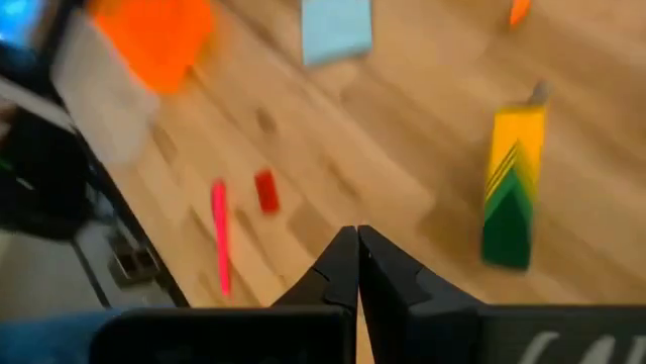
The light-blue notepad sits 11.4 inches from the gripper's fingertips.
